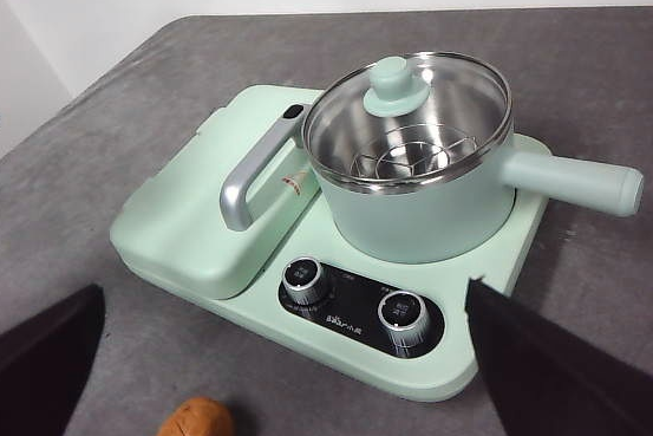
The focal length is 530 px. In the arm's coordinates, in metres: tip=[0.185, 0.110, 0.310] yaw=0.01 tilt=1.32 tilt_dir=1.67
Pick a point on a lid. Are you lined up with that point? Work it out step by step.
Lid: pixel (407, 119)
Where the gripper would land if it went straight down: below the picture
Gap right in the picture ≈ 0.051 m
Gap up in the picture ≈ 0.261 m
Picture right, in the arm's axes = (cos(yaw), sin(yaw)) = (cos(0.01), sin(0.01)) = (1.000, 0.010)
Picture up, in the arm's axes = (-sin(yaw), cos(yaw)) = (-0.010, 1.000)
Move = gap right × picture right + gap up × picture up = 0.051 × (1.000, 0.010) + 0.261 × (-0.010, 1.000) = (0.048, 0.262) m
New position = tip + move = (0.185, 0.110) + (0.048, 0.262) = (0.233, 0.372) m
Distance to move = √(0.048² + 0.262²) = 0.266 m
Lined up (within 0.02 m)? 0.266 ≥ 0.02, so no
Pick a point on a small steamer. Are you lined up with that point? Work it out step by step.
Small steamer: pixel (429, 190)
Where the gripper would land if it went straight down: below the picture
Gap right in the picture ≈ 0.049 m
Gap up in the picture ≈ 0.200 m
Picture right, in the arm's axes = (cos(yaw), sin(yaw)) = (cos(0.01), sin(0.01)) = (1.000, 0.010)
Picture up, in the arm's axes = (-sin(yaw), cos(yaw)) = (-0.010, 1.000)
Move = gap right × picture right + gap up × picture up = 0.049 × (1.000, 0.010) + 0.200 × (-0.010, 1.000) = (0.047, 0.200) m
New position = tip + move = (0.185, 0.110) + (0.047, 0.200) = (0.232, 0.310) m
Distance to move = √(0.047² + 0.200²) = 0.205 m
Lined up (within 0.02 m)? 0.205 ≥ 0.02, so no
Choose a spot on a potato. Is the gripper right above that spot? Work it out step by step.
Potato: pixel (191, 429)
Where the gripper would land if it went straight down: below the picture
Gap right in the picture ≈ -0.155 m
Gap up in the picture ≈ 0.116 m
Picture right, in the arm's axes = (cos(yaw), sin(yaw)) = (cos(0.01), sin(0.01)) = (1.000, 0.010)
Picture up, in the arm's axes = (-sin(yaw), cos(yaw)) = (-0.010, 1.000)
Move = gap right × picture right + gap up × picture up = -0.155 × (1.000, 0.010) + 0.116 × (-0.010, 1.000) = (-0.156, 0.114) m
New position = tip + move = (0.185, 0.110) + (-0.156, 0.114) = (0.029, 0.224) m
Distance to move = √((-0.156)² + 0.114²) = 0.193 m
Lined up (within 0.02 m)? 0.193 ≥ 0.02, so no
